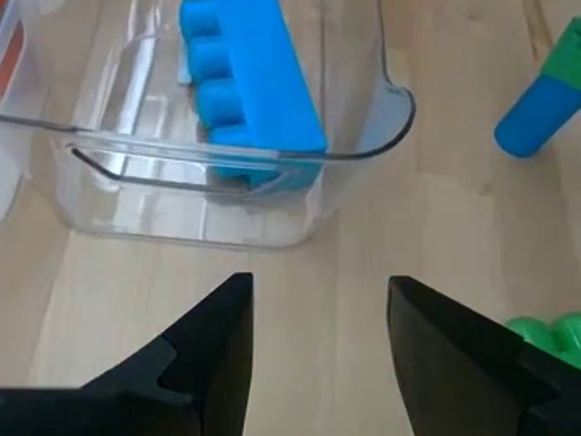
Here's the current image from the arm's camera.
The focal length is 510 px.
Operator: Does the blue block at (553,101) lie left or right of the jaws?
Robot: right
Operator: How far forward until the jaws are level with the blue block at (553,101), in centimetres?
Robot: 19.1
